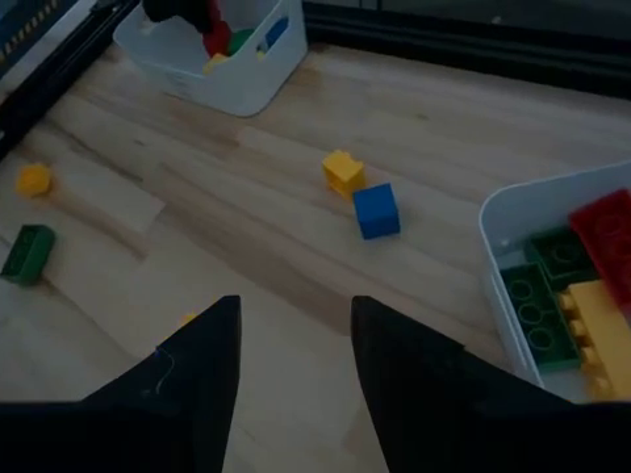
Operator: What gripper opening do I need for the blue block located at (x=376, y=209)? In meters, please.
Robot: 0.030m
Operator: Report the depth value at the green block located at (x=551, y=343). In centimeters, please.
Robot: 24.7cm
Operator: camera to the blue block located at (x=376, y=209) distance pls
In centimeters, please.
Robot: 32.5cm
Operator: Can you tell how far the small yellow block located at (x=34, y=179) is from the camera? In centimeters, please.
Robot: 51.1cm
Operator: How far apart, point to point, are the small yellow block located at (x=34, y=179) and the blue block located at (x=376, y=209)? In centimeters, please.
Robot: 40.8cm
